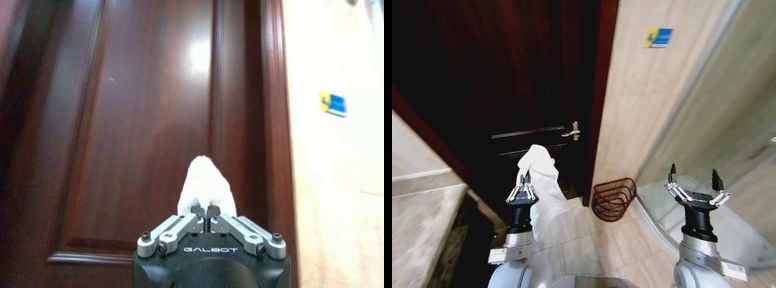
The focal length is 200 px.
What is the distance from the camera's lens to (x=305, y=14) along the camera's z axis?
2.540ft

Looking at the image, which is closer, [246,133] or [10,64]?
[10,64]

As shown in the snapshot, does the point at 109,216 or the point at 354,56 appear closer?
the point at 109,216

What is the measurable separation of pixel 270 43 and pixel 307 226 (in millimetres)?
458

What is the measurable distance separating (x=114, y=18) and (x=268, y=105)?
0.558 metres

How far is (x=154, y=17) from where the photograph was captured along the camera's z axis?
70.2cm

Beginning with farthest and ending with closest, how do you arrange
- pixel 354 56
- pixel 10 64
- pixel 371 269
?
1. pixel 354 56
2. pixel 371 269
3. pixel 10 64

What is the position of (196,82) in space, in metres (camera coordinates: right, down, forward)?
(0.004, -0.165, 0.682)

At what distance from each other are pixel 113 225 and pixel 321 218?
1.972 feet

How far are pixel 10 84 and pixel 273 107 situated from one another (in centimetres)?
68.1

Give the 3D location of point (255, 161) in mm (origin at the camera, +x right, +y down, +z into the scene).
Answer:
(192, 38, 621)

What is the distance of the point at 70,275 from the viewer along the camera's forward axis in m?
0.469

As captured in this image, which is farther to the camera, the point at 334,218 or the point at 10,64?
the point at 334,218

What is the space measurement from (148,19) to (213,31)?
0.796 ft

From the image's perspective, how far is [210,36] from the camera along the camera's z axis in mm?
740

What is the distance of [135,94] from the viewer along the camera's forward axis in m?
0.622

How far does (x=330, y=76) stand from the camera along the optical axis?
0.736 meters

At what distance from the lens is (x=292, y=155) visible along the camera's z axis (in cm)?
60.9

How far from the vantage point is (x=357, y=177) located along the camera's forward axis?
2.160 ft

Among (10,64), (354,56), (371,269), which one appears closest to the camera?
(10,64)

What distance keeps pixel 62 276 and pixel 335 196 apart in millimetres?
783

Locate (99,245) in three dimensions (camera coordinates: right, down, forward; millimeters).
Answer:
(-249, 195, 502)

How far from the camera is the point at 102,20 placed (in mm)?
649
